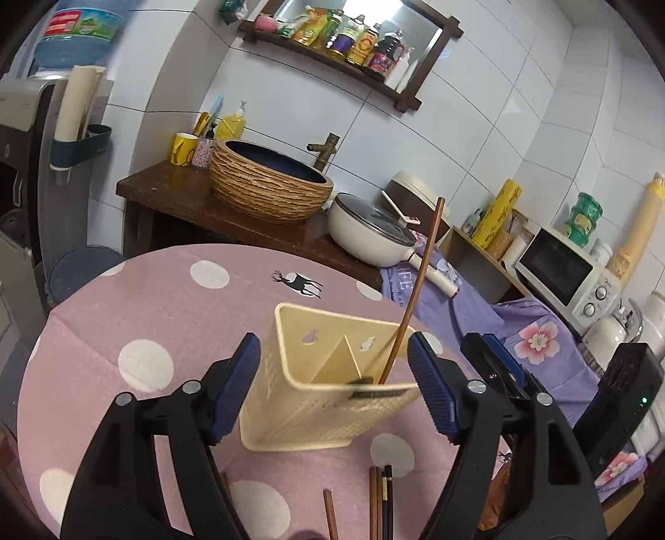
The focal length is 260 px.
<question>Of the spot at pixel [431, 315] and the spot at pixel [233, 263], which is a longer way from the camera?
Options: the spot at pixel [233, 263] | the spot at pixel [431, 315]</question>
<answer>the spot at pixel [431, 315]</answer>
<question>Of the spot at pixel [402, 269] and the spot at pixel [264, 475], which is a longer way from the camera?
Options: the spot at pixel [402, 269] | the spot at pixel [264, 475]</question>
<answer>the spot at pixel [402, 269]</answer>
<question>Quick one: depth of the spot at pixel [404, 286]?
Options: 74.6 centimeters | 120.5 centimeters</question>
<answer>74.6 centimeters</answer>
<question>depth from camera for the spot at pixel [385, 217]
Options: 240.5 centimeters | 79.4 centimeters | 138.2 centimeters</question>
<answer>79.4 centimeters</answer>
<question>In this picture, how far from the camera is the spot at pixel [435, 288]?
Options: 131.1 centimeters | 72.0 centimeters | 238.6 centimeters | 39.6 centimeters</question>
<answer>72.0 centimeters</answer>
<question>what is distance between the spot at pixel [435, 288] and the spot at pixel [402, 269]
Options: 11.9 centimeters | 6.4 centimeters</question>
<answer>11.9 centimeters</answer>
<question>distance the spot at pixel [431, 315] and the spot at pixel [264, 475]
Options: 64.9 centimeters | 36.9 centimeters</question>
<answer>64.9 centimeters</answer>
